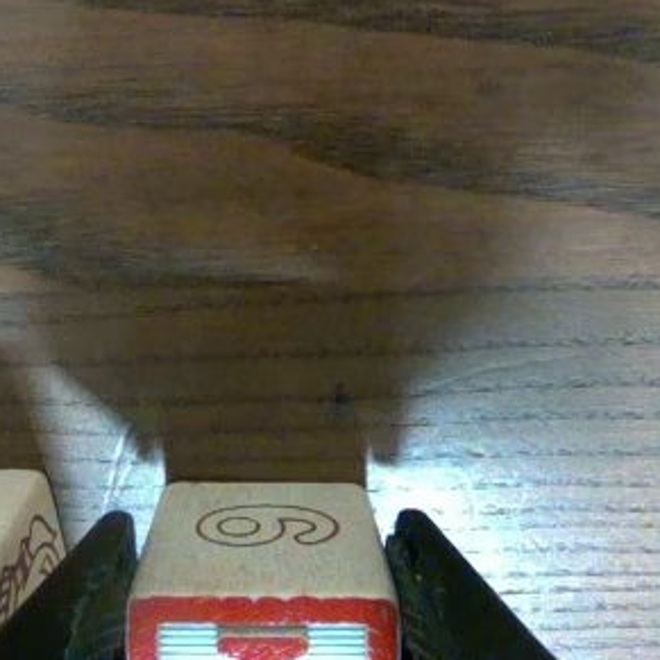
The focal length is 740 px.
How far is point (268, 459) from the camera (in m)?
0.106
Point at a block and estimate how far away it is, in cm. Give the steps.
Position in the image: (261, 597)
Opposite edges: (132, 593), (393, 593)
Size in the image = 393 - 132 = 261 px
Actual size ≈ 2.8 cm
Depth = focal length * actual size / size in the image = 740 * 2.8 / 261 = 7.9 cm
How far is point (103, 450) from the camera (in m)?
0.107
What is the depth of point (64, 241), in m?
0.096
